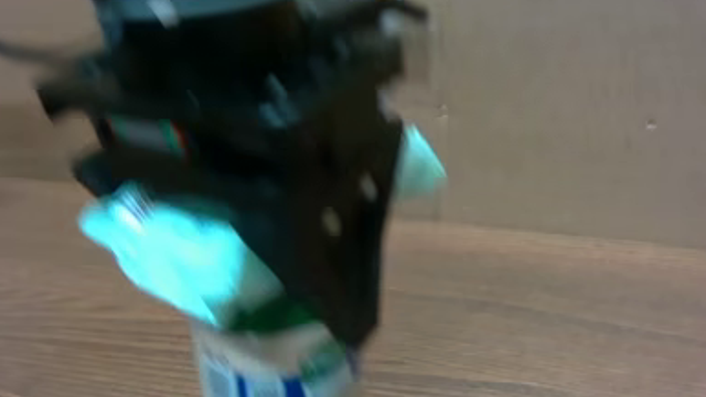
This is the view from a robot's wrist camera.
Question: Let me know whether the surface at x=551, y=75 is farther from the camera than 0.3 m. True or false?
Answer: true

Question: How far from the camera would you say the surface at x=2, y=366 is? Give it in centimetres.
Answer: 43

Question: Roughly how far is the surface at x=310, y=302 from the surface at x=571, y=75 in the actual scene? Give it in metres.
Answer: 0.46

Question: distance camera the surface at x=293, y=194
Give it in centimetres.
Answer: 15

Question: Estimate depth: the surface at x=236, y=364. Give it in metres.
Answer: 0.20

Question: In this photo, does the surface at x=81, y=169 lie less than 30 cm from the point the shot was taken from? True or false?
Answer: true

